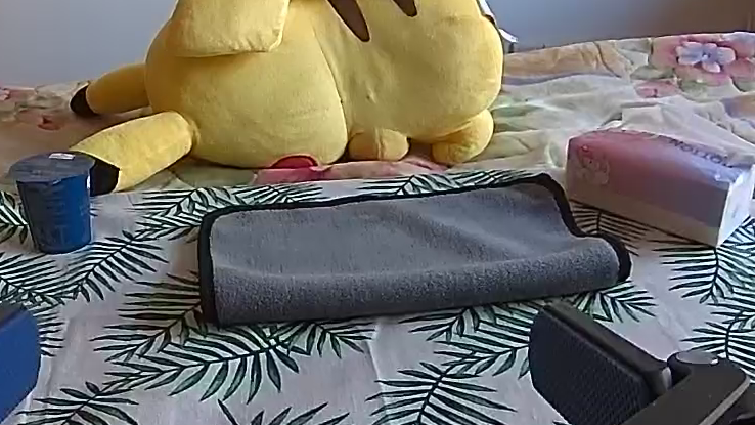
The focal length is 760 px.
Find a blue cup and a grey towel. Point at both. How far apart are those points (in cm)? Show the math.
Blue cup: at (52, 184), depth ≈ 54.8 cm
Grey towel: at (347, 258), depth ≈ 52.9 cm
Offset across the image ≈ 22.2 cm
Depth offset = 54.8 - 52.9 = 1.9 cm
Distance = √(offset across the image² + depth offset²) = √(22.2² + 1.9²) = 22.3 cm
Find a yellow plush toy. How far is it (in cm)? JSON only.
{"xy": [279, 55], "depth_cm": 74.4}
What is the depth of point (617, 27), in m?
1.791
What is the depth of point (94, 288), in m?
0.516
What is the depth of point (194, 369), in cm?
41.2
